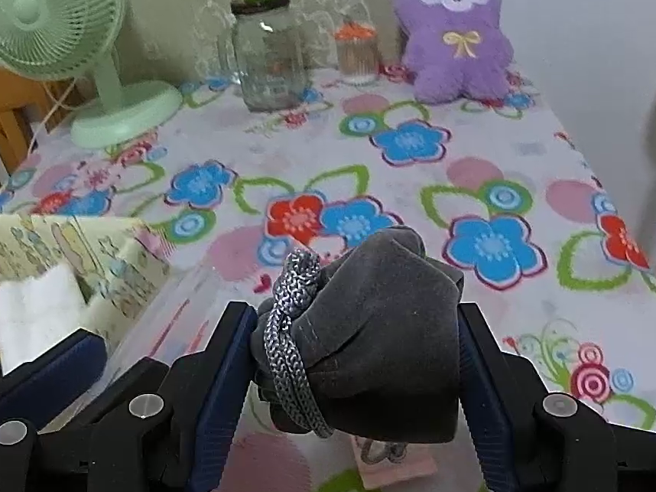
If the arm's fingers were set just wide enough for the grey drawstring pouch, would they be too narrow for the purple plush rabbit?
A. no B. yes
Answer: B.
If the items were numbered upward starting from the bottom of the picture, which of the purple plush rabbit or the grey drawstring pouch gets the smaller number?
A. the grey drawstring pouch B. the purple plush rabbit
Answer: A.
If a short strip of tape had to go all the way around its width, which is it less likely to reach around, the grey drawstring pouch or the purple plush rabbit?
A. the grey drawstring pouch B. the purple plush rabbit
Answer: B.
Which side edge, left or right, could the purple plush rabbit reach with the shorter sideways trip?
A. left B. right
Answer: B.
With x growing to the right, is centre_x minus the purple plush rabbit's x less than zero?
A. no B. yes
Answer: B.
